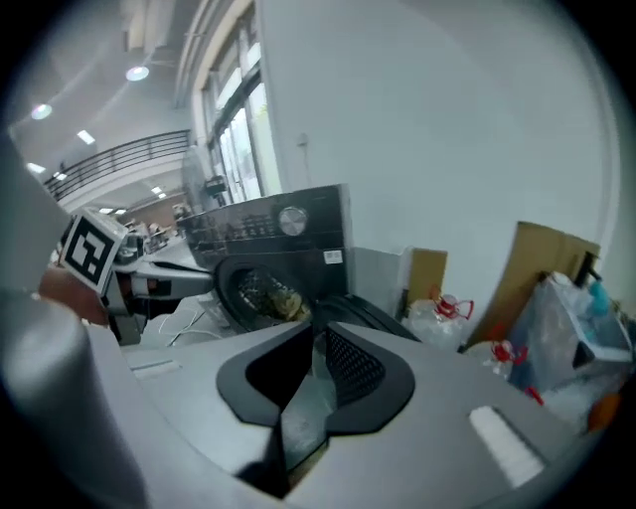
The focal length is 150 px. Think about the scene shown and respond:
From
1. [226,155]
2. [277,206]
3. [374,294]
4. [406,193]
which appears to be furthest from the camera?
[226,155]

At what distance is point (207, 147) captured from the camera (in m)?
3.004

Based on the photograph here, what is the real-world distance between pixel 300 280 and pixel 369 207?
703mm

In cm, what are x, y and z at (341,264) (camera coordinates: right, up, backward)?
(5.3, -3.6, -34.9)

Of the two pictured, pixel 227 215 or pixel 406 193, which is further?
pixel 406 193

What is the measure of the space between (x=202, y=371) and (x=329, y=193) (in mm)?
311

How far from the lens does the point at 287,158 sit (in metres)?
1.165

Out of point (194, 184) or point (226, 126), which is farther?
point (194, 184)

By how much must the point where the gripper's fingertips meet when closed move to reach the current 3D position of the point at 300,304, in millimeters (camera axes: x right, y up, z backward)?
(-86, -227, -626)

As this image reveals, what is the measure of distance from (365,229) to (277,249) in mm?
743

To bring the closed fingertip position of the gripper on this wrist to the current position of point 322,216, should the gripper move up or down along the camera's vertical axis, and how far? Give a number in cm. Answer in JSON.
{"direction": "up", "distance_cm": 12.3}

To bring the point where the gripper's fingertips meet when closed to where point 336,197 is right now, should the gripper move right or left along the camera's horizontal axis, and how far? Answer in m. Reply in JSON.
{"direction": "right", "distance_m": 0.043}

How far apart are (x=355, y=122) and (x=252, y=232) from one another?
864mm

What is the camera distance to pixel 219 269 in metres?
0.468

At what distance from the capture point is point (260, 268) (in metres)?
0.406

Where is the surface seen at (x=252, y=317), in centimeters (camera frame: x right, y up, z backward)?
(-30.0, -31.1, -61.9)

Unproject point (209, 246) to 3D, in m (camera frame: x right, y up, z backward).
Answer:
(-0.354, 0.011, -0.423)

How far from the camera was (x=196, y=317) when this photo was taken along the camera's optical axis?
3.396ft

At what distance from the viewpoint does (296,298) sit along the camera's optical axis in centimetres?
75.3

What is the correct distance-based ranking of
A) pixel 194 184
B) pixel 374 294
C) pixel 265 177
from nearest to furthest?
pixel 374 294
pixel 265 177
pixel 194 184

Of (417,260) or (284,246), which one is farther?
(417,260)

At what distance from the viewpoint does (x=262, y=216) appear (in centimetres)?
33.1

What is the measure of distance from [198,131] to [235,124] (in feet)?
6.544

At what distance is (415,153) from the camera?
595 mm

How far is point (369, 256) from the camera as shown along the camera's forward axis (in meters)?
0.787

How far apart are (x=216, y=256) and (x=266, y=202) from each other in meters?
0.281

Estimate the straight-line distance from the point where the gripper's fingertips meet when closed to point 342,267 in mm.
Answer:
253
